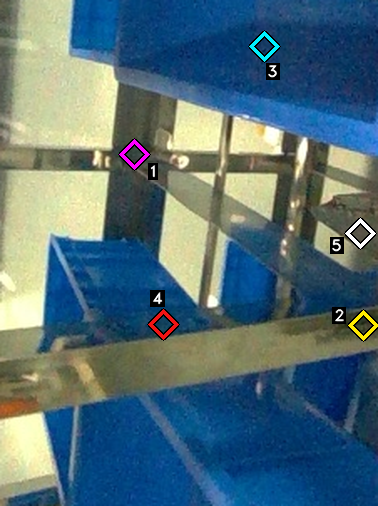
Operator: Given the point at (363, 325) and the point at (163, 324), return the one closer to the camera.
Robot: the point at (163, 324)
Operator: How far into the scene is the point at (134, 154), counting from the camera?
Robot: ~119.7 centimeters
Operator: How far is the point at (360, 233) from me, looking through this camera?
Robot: ~8.3 centimeters
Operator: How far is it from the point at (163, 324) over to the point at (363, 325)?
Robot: ~17.6 centimeters
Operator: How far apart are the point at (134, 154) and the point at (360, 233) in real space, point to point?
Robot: ~113.3 centimeters
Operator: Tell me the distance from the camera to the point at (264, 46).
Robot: ~75.5 centimeters
